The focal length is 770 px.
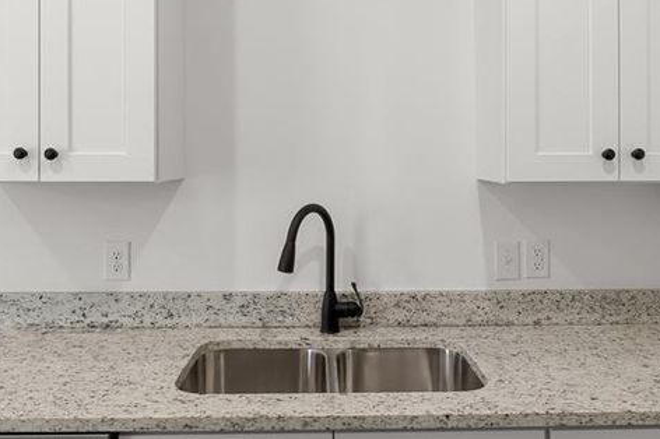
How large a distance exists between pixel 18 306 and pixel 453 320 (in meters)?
1.20

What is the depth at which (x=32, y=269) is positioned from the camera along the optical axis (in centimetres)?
216

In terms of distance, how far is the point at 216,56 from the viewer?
2.12m

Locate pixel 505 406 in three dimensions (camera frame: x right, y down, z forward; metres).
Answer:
(0.33, 0.35, 1.48)

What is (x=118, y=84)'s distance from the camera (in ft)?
5.89

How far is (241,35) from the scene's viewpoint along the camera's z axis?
2.12m

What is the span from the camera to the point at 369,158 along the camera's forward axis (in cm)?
216

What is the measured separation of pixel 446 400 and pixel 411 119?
90 centimetres

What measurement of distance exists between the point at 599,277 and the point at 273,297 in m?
0.93

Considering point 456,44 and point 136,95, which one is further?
point 456,44

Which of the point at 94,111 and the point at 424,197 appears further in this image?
the point at 424,197

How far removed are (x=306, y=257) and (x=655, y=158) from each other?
943mm

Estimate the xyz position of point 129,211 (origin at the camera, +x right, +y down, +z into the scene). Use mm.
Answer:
(-559, -24, 2152)

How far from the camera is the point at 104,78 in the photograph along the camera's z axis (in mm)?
1792

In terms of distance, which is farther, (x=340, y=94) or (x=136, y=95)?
(x=340, y=94)

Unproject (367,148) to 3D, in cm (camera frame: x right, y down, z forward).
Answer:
(10, -20, 215)

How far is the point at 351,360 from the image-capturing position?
2017mm

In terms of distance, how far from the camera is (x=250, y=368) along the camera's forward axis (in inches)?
79.6

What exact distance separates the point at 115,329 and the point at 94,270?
17 centimetres

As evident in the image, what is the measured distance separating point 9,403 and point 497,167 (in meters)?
1.21

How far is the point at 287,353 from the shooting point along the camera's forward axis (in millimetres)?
2013
